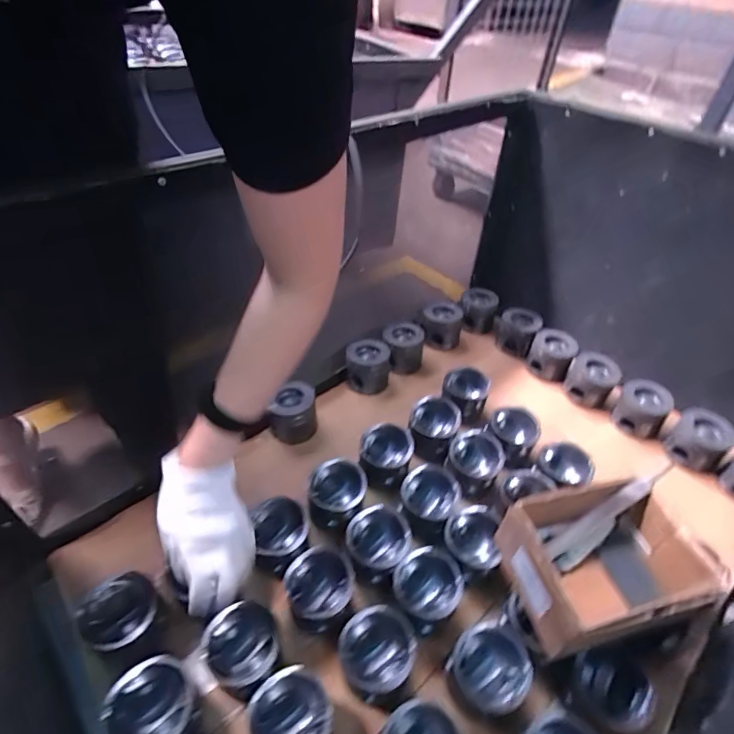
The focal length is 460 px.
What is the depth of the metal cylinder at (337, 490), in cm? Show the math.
Edge pixels: (337, 458), (337, 532)
True span ≈ 11.2 cm
Apparent span = 532 - 458 = 74 px
Depth = focal length * true span / apparent span = 460 * 11.2 / 74 = 69.6 cm
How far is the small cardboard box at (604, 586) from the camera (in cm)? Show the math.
Edge pixels: (523, 607), (706, 545)
True span ≈ 23.7 cm
Apparent span = sqrt((706 - 523)^2 + (607 - 545)^2) = 193 px
Depth = focal length * true span / apparent span = 460 * 23.7 / 193 = 56.5 cm
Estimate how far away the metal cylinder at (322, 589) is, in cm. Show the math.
Edge pixels: (318, 546), (318, 633)
True span ≈ 11.5 cm
Apparent span = 633 - 546 = 87 px
Depth = focal length * true span / apparent span = 460 * 11.5 / 87 = 60.8 cm
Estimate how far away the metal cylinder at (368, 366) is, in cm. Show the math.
Edge pixels: (368, 338), (368, 395)
True span ≈ 11.3 cm
Apparent span = 395 - 338 = 57 px
Depth = focal length * true span / apparent span = 460 * 11.3 / 57 = 91.2 cm
